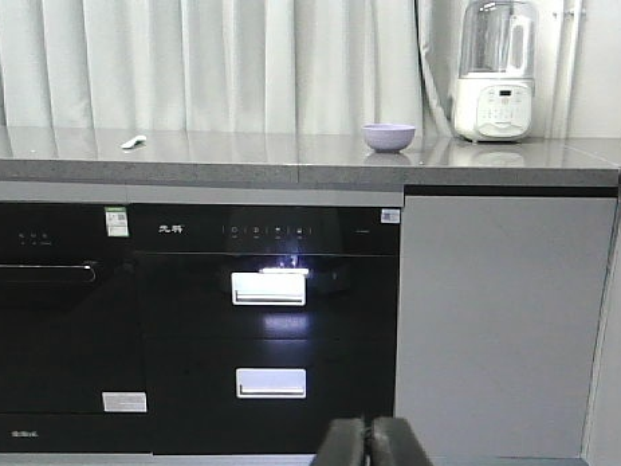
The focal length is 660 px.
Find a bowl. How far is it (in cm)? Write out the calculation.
Pixel: (385, 137)
Edges: (364, 137), (412, 137)
Span in pixels = 412 - 364 = 48 px
True span ≈ 11.4 cm
Distance = focal length × true span / span in pixels = 660 × 11.4 / 48 = 156.8 cm
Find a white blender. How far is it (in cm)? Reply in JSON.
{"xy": [495, 86], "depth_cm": 175.9}
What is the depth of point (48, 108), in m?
1.98
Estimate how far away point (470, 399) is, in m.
1.62
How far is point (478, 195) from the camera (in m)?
1.44
